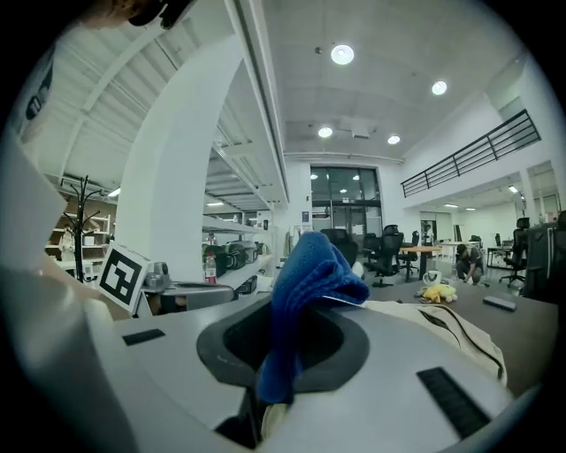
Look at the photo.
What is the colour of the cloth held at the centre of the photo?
Blue
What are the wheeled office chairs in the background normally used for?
They are normally used for sitting on while working at a desk.
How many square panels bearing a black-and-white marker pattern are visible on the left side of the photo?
There is one such panel.
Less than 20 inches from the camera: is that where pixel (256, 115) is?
no
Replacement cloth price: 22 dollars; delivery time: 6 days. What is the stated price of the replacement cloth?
22 dollars
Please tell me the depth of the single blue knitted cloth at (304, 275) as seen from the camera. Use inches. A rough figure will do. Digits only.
3
